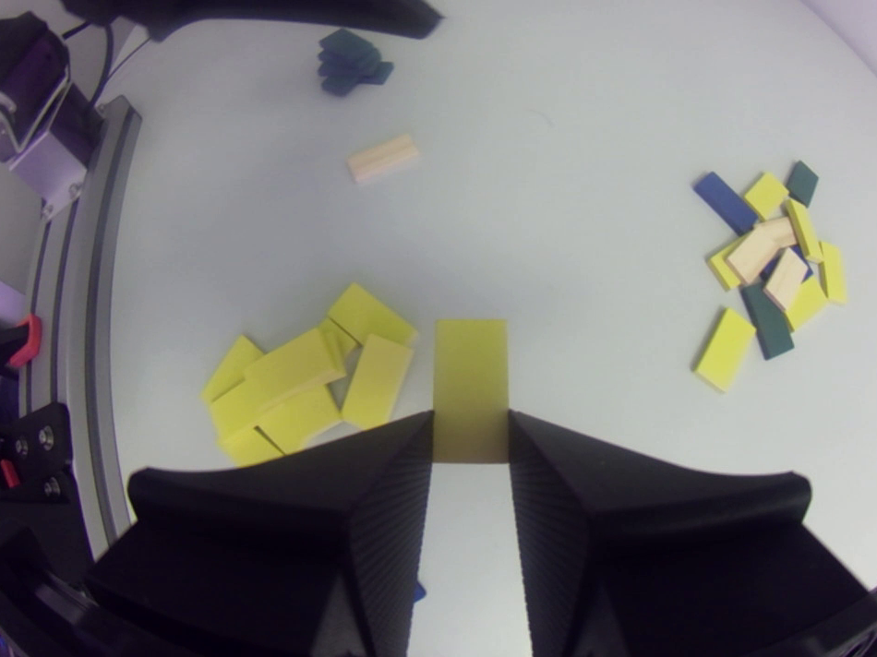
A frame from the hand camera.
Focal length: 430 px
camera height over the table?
19.0 cm
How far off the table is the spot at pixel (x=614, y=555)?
13.2 cm
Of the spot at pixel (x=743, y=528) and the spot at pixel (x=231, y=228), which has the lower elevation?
the spot at pixel (x=231, y=228)
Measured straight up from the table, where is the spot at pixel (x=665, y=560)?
13.4 cm
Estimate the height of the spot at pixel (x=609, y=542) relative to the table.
13.5 cm
